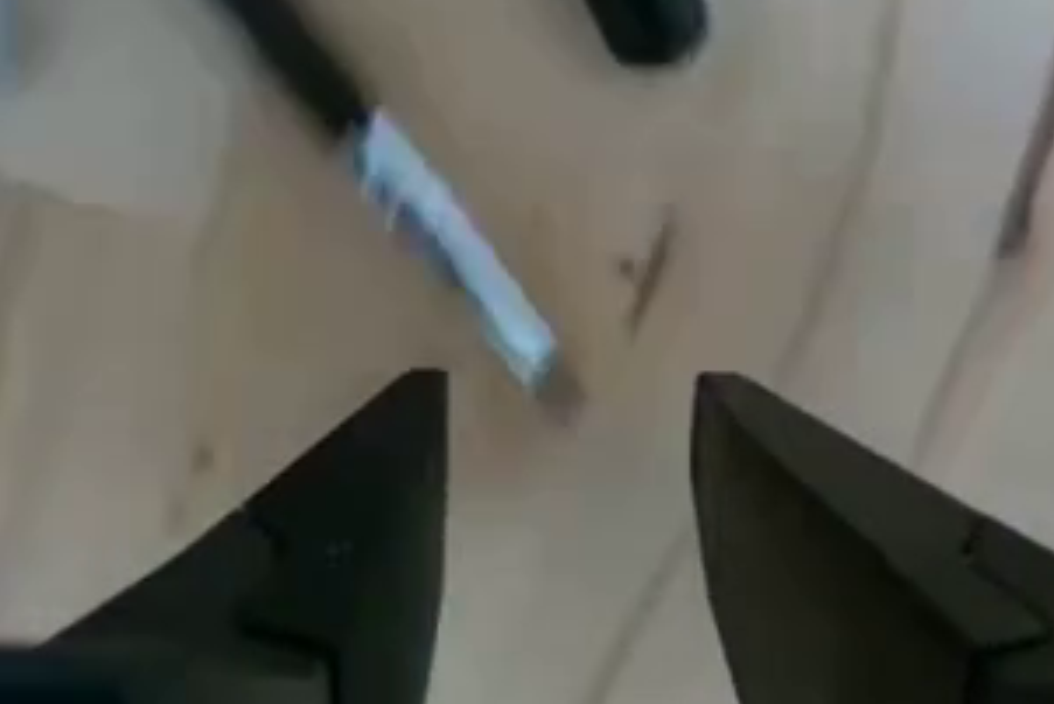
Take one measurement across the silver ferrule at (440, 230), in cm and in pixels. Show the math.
True size ≈ 3.2 cm
Opposite edges: (361, 135), (557, 372)
Apparent size = √((557 - 361)² + (372 - 135)²) = 308 px
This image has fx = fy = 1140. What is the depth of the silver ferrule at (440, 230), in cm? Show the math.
Depth = focal length × true size / apparent size = 1140 × 3.2 / 308 = 11.8 cm
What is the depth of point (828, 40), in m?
0.115
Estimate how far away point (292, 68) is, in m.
0.109
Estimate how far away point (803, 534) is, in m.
0.078
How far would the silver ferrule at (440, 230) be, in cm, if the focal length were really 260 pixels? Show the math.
Depth = focal length × true size / apparent size = 260 × 3.2 / 308 = 2.7 cm
